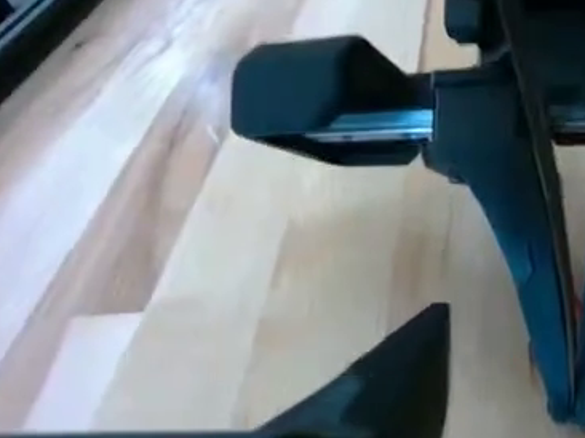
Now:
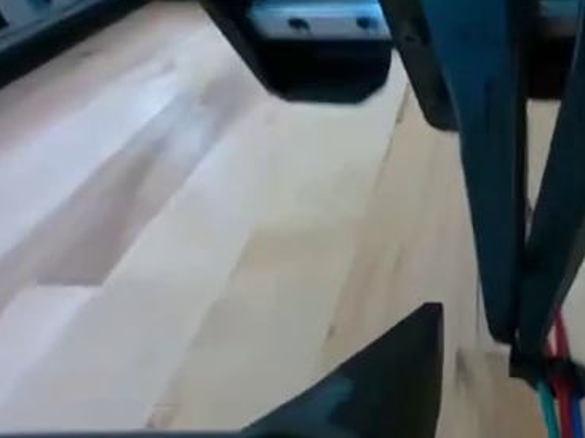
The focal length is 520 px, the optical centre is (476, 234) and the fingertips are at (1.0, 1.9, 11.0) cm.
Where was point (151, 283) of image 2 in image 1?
[194, 301]
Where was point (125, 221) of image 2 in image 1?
[155, 233]
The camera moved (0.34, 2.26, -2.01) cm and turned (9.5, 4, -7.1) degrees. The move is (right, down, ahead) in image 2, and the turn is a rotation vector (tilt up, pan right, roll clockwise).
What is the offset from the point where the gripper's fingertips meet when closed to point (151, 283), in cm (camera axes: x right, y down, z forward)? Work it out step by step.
Same point in image 1: (194, 301)
Lens distortion: small
Without the rotation = (194, 301) rotated by (-9.5, -4, 7.1) degrees = (123, 355)
Disparity in y = 355 - 283 = 72 px
Pixels from centre = 355 - 234 = 121 px
Depth = (focal length * move down - pixels from centre * move ahead) / disparity = (520 * 2.26 - 121 * (-2.01)) / 72 = (1175.2 - (-243.21)) / 72 = 1418.41 / 72 = 19.7 cm
Right of the camera ~ -12.5 cm
Down from the camera ~ 1.9 cm
From the fingertips = (right, down, depth) - fingertips = (-12.5, 1.9, 19.7) - (1.0, 1.9, 11.0) = (-13.5, 0.0, 8.7) cm
Between the fingers? no
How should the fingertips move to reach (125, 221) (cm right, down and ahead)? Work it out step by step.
Same point in image 1: (155, 233)
Lens distortion: small
Without the rotation = (155, 233) rotated by (-9.5, -4, 7.1) degrees = (97, 277)
Disparity in y = 277 - 221 = 56 px
Pixels from centre = 277 - 234 = 43 px
Depth = (focal length * move down - pixels from centre * move ahead) / disparity = (520 * 2.26 - 43 * (-2.01)) / 56 = (1175.2 - (-86.43)) / 56 = 1261.63 / 56 = 22.5 cm
Right of the camera ~ -15.4 cm
Down from the camera ~ -0.6 cm
From the fingertips = (right, down, depth) - fingertips = (-15.4, -0.6, 22.5) - (1.0, 1.9, 11.0) = (-16.4, -2.5, 11.5) cm
Between the fingers? no
